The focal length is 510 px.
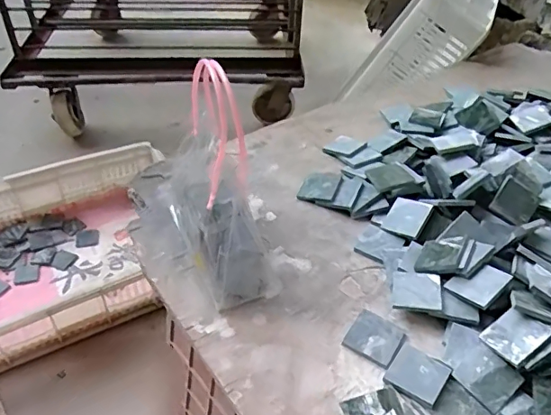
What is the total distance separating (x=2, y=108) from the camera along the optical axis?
1.20 metres

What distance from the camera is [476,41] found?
2.996ft

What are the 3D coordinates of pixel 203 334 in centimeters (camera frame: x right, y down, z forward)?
(-7.1, 12.6, 50.3)

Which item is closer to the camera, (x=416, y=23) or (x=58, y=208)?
(x=416, y=23)

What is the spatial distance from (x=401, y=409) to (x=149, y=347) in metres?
0.71

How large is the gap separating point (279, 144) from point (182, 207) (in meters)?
0.22

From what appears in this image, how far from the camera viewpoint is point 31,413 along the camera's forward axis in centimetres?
94.8

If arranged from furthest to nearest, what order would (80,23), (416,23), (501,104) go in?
(80,23), (416,23), (501,104)

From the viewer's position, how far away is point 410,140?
0.71 m

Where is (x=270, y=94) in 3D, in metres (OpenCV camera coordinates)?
(-0.013, -0.302, 1.355)

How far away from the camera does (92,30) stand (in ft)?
4.45

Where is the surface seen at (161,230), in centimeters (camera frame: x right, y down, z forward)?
(-13.2, 2.7, 58.8)

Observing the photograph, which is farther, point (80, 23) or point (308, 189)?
point (80, 23)

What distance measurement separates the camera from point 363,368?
488mm

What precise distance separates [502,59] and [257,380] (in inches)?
30.61

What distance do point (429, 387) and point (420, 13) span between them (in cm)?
70.4

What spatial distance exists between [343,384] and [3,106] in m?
1.09

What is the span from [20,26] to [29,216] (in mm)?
399

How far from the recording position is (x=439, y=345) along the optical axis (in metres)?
0.50

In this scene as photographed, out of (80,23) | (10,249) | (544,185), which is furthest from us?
(80,23)

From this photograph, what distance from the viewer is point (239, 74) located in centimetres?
125.5

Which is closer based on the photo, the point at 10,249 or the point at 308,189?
the point at 308,189

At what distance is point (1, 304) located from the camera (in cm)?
97.5
